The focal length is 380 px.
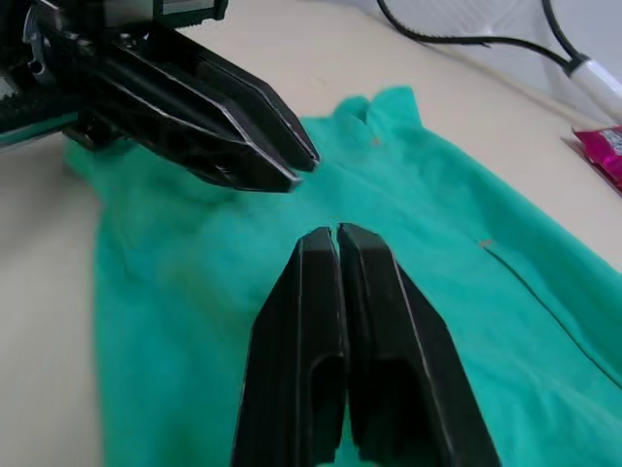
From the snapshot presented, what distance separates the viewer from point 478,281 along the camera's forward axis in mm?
191

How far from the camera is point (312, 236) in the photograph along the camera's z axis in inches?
3.41

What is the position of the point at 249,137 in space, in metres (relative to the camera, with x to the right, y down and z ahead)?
(-0.018, -0.026, 0.109)

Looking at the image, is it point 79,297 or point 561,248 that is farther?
point 561,248

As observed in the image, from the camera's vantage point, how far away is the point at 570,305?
19.0 centimetres

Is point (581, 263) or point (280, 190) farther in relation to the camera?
point (581, 263)

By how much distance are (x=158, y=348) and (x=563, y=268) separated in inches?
7.83

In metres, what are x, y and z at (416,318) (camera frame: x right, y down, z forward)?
(0.018, 0.015, 0.064)

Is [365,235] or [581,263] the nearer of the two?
[365,235]

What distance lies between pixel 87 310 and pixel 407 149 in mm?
218

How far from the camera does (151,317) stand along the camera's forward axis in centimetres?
13.3

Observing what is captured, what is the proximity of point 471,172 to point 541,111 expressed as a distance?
0.381 meters

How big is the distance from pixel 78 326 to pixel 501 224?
218mm

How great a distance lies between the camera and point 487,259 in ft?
0.669

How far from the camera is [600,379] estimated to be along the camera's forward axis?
16.2cm

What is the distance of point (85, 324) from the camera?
131mm

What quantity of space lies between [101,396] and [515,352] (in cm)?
15.9

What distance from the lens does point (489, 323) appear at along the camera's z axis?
0.174m

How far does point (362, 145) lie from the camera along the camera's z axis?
0.265m

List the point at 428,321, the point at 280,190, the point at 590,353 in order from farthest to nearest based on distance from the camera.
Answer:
1. the point at 590,353
2. the point at 280,190
3. the point at 428,321

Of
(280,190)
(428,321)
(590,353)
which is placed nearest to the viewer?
(428,321)

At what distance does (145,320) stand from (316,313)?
0.094 metres

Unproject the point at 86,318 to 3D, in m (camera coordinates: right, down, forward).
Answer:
(-0.080, 0.031, 0.133)
